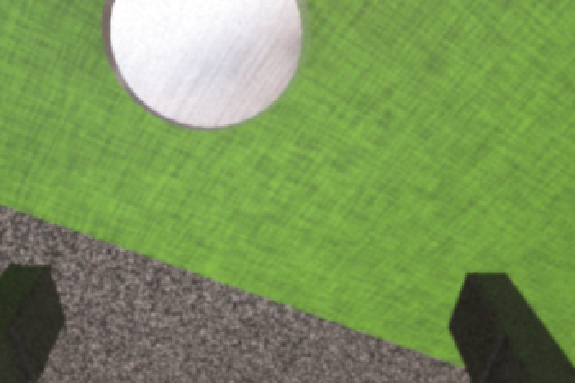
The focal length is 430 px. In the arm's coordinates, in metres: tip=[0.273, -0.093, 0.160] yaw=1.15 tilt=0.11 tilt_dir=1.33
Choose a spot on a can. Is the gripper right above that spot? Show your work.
Can: pixel (205, 27)
Where the gripper would land: (227, 51)
Gap right in the picture ≈ -0.010 m
Gap up in the picture ≈ 0.043 m
Picture right, in the arm's axes = (cos(yaw), sin(yaw)) = (cos(1.15), sin(1.15)) = (0.408, 0.913)
Picture up, in the arm's axes = (-sin(yaw), cos(yaw)) = (-0.913, 0.408)
Move = gap right × picture right + gap up × picture up = -0.010 × (0.408, 0.913) + 0.043 × (-0.913, 0.408) = (-0.043, 0.008) m
Target = tip + move = (0.273, -0.093) + (-0.043, 0.008) = (0.230, -0.085) m
Distance to move = √((-0.043)² + 0.008²) = 0.044 m
Lined up (within 0.02 m)? 0.044 ≥ 0.02, so no
